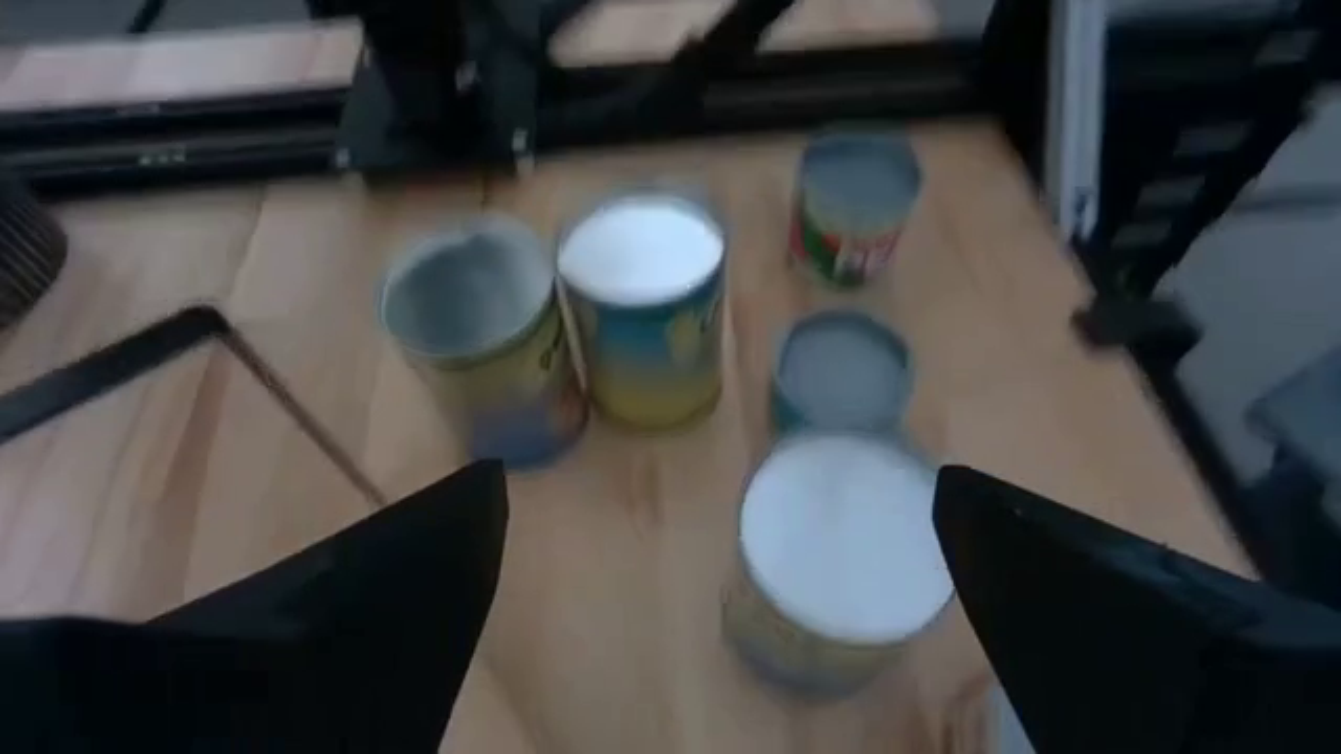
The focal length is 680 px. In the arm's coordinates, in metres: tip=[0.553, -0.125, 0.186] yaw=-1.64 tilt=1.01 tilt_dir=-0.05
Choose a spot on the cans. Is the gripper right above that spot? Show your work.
Cans: pixel (832, 556)
Going straight down, the gripper lands at: (720, 733)
Error right in the image ≈ 0.032 m
Error up in the image ≈ 0.029 m
Image right, in the arm's axes = (cos(yaw), sin(yaw)) = (cos(-1.64), sin(-1.64)) = (-0.069, -0.998)
Image up, in the arm's axes = (-sin(yaw), cos(yaw)) = (0.998, -0.069)
Move = error right × image right + error up × image up = 0.032 × (-0.069, -0.998) + 0.029 × (0.998, -0.069) = (0.027, -0.034) m
New position = tip + move = (0.553, -0.125) + (0.027, -0.034) = (0.580, -0.159) m
Length of the move = √(0.027² + (-0.034)²) = 0.043 m
Lined up (within 0.02 m)? 0.043 ≥ 0.02, so no
